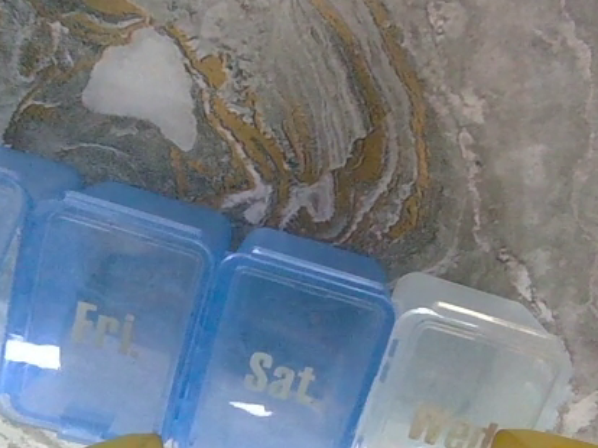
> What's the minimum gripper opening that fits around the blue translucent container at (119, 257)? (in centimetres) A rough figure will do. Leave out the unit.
3
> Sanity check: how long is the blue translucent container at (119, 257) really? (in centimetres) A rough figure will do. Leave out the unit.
4
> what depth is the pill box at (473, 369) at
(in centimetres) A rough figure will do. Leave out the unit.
9
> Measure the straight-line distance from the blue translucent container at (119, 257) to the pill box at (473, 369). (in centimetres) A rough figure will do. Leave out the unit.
6
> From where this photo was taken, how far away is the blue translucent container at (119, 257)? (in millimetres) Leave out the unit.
85
